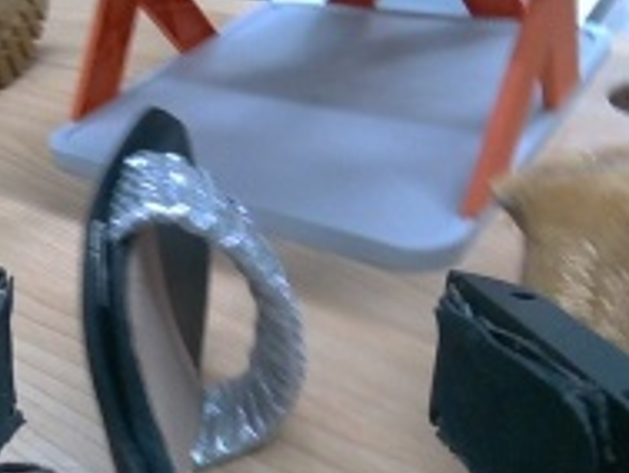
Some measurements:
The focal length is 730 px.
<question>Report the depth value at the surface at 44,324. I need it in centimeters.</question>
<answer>28.8 cm.</answer>
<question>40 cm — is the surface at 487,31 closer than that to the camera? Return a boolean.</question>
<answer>False</answer>
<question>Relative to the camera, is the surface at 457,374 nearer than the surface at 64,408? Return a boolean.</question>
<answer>True</answer>
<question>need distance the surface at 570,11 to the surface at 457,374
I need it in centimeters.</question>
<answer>28.6 cm.</answer>
